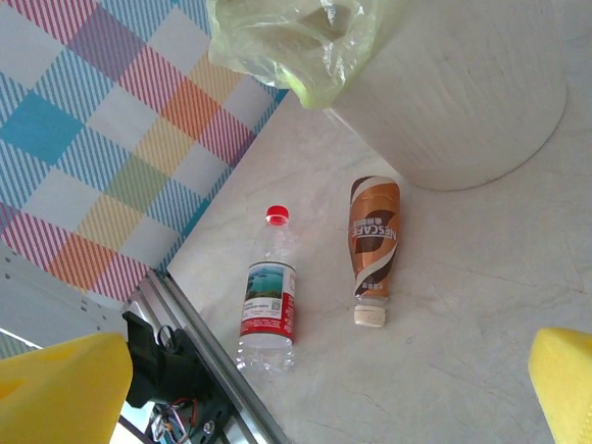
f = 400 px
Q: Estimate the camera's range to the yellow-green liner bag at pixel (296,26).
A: Approx. 0.268 m
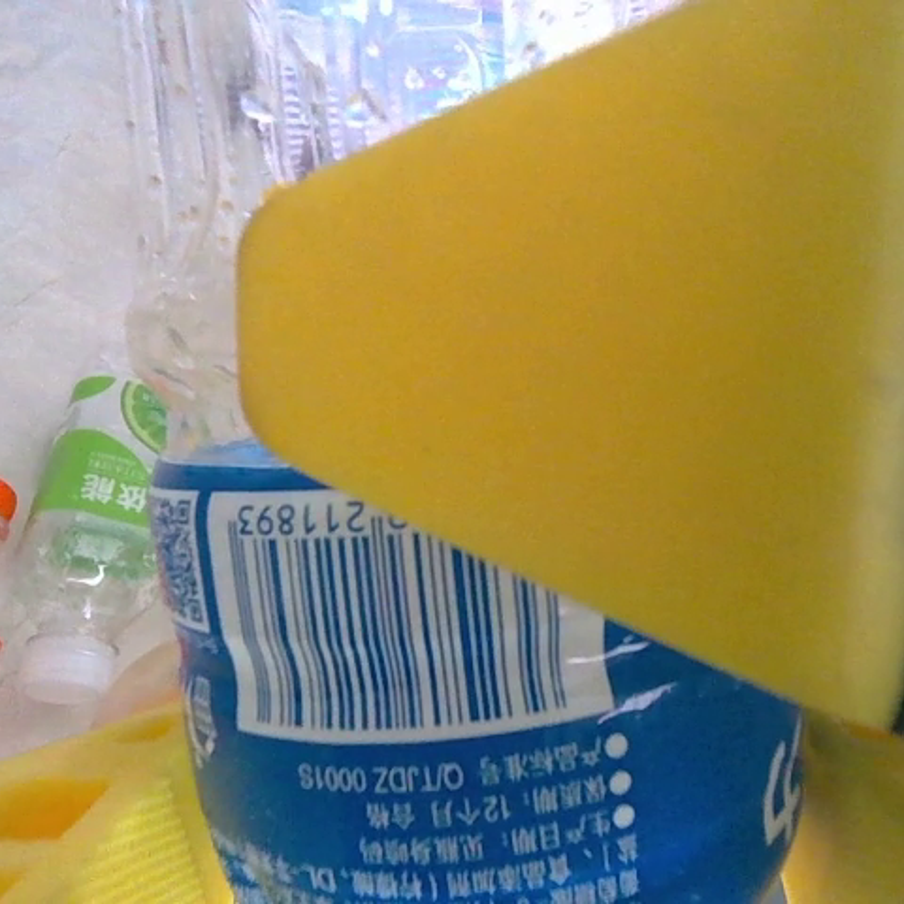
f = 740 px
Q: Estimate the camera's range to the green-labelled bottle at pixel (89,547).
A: Approx. 0.298 m
